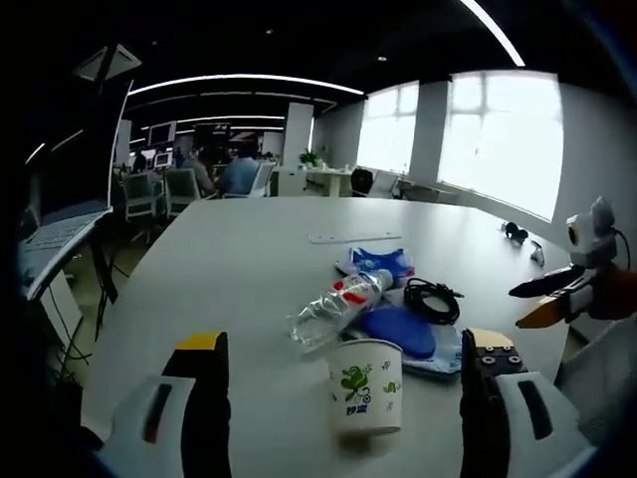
- Tell me which of the surface at (x=379, y=347) and the surface at (x=470, y=321) sits nearer to the lens.
A) the surface at (x=379, y=347) B) the surface at (x=470, y=321)
- A
- What is the depth separation between the surface at (x=498, y=132) and the surface at (x=304, y=131), the farther of the two?
A) 165 centimetres B) 339 centimetres C) 81 centimetres
- B
- Depth to the surface at (x=314, y=200), please.
A) 52 centimetres B) 100 centimetres C) 193 centimetres D) 372 centimetres
- B
- Is it the surface at (x=352, y=182) or the surface at (x=503, y=327) that's farther from the camera?
A) the surface at (x=352, y=182) B) the surface at (x=503, y=327)
- A
- How far apart, point to point, are the surface at (x=304, y=131) and the surface at (x=314, y=200)?
A) 798 centimetres B) 1247 centimetres C) 510 centimetres D) 327 centimetres
- C
